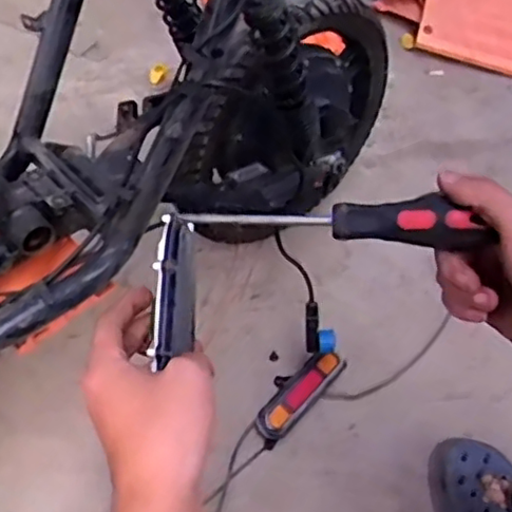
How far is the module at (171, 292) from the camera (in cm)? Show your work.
Edge pixels: (173, 212), (161, 370)
Physical size across the line of sight ≈ 10.0 cm
Size in pixels = √((173 − 161)² + (370 − 212)²) = 158 px
Focal length ≈ 670 px
Distance from the camera = focal length × physical size / size in pixels = 670 × 10.0 / 158 = 42.4 cm
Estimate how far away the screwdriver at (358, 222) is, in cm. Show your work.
Edge pixels: (189, 214), (486, 244)
Physical size across the line of sight ≈ 18.9 cm
Size in pixels = √((486 − 189)² + (244 − 214)²) = 299 px
Distance from the camera = focal length × physical size / size in pixels = 670 × 18.9 / 299 = 42.4 cm
